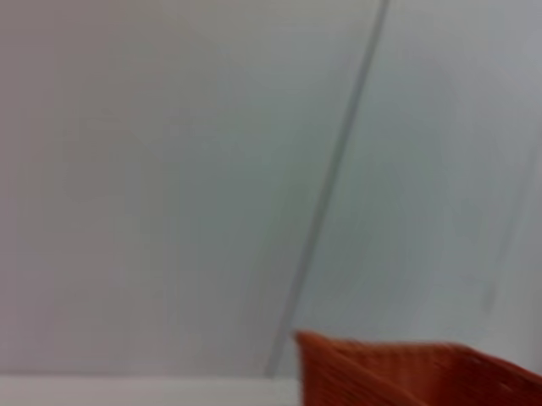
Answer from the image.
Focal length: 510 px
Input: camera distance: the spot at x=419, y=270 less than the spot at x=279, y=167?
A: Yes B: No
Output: B
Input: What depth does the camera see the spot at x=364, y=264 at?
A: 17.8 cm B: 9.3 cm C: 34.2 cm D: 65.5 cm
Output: D
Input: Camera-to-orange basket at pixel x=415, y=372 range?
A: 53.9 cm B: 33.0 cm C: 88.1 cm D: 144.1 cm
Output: A
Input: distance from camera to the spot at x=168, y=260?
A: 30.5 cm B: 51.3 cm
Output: B
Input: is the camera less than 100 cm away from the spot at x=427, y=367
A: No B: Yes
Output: B
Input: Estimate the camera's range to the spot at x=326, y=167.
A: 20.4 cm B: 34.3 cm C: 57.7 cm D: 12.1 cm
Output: C
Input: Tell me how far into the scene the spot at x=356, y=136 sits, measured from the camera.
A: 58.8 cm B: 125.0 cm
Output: A
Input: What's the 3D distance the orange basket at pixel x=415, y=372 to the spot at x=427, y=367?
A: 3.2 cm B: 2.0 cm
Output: B
